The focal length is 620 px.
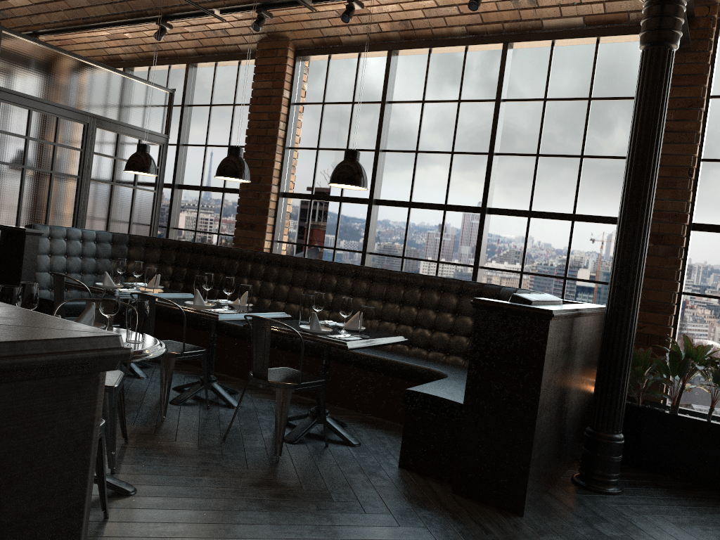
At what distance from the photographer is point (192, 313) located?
15.1ft

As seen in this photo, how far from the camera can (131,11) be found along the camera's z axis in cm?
657

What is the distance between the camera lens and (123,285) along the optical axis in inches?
224

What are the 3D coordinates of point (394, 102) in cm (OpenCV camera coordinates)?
(36, -173, 643)

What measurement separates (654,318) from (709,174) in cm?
122

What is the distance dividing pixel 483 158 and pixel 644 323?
2.08 m

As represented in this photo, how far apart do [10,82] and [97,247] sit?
5.99 feet

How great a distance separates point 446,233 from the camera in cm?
609

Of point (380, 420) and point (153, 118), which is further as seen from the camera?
point (153, 118)

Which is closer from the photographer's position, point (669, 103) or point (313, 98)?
point (669, 103)

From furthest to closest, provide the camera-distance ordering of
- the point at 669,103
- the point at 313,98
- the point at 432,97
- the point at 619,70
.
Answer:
the point at 313,98 > the point at 432,97 > the point at 619,70 > the point at 669,103

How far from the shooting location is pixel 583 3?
523 cm

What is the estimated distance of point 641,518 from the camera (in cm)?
363

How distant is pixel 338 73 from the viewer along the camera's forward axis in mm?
6818

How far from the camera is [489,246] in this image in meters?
5.86

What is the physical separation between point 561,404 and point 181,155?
586 centimetres

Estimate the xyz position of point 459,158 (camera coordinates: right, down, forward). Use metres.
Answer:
(0.97, -1.08, 6.05)

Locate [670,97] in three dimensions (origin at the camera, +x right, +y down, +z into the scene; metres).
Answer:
(2.46, -1.37, 4.94)

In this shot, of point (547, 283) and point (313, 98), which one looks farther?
point (313, 98)

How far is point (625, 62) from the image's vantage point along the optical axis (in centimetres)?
531

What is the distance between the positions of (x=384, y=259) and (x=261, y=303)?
1.34 m

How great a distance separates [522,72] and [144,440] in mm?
4474

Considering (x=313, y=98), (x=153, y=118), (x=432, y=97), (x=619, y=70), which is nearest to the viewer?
(x=619, y=70)
